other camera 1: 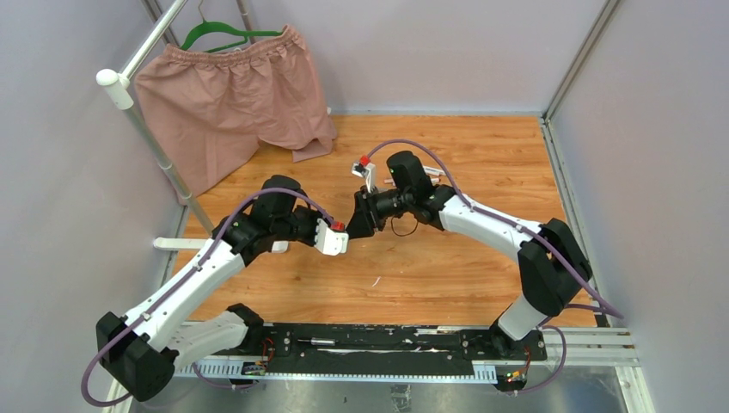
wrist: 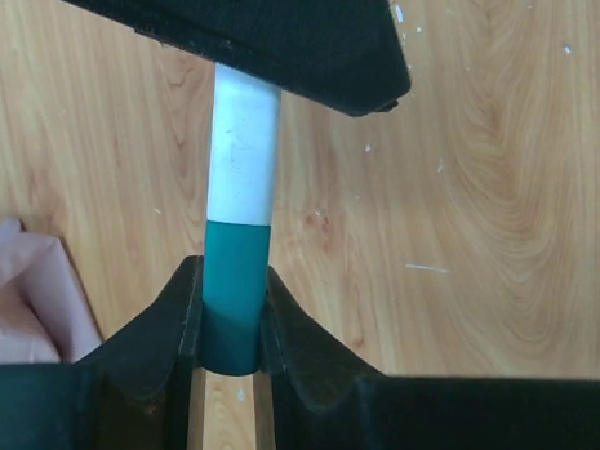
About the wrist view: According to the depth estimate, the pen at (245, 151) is 10 centimeters from the camera.
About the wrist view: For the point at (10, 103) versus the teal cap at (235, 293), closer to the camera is the teal cap at (235, 293).
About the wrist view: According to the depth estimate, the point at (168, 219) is 40 centimeters from the camera.
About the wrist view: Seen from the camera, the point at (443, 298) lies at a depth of 31 centimeters.
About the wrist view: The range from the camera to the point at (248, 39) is 9 centimeters.
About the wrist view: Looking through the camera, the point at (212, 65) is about 35 centimeters away.
